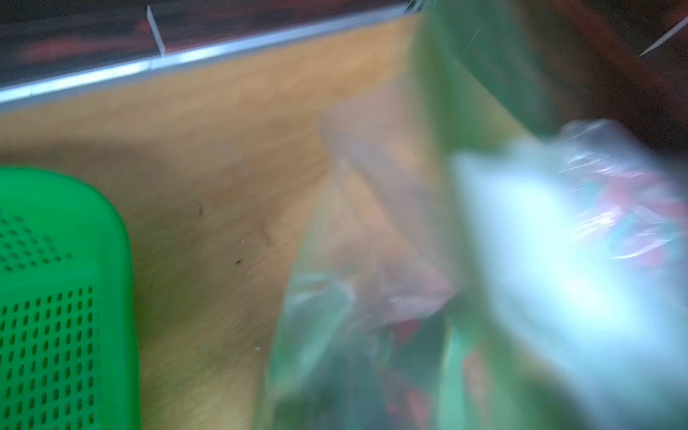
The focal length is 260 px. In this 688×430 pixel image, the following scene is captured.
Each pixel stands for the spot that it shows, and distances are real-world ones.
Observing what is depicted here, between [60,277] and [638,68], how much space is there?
717 millimetres

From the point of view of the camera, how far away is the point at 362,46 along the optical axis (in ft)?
1.443

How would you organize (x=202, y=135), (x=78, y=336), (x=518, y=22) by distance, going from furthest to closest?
(x=518, y=22), (x=202, y=135), (x=78, y=336)

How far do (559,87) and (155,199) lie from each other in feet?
2.039

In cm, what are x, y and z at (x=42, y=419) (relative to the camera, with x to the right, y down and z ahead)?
(-21.7, 13.8, 18.5)

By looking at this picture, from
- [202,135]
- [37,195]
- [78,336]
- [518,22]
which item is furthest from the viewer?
[518,22]

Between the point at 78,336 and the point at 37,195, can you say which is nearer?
the point at 37,195

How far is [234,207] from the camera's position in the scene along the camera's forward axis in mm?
281

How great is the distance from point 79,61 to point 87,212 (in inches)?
10.43

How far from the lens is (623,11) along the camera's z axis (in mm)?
360

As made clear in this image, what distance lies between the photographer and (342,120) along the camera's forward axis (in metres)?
0.364

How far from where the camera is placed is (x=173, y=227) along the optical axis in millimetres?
258

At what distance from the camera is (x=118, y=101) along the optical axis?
0.978ft

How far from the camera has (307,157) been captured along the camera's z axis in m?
0.327

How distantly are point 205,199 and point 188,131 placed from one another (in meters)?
0.087

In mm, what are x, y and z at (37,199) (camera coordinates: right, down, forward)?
(-186, -9, 158)

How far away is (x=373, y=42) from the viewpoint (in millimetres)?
452

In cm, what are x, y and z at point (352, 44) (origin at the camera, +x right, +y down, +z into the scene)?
(1.5, -26.5, 43.5)

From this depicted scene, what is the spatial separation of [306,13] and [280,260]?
397 mm

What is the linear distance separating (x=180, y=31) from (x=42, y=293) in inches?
12.54

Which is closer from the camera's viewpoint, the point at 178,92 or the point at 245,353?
the point at 245,353

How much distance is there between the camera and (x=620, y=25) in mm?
367

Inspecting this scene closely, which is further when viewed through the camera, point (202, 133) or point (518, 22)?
point (518, 22)
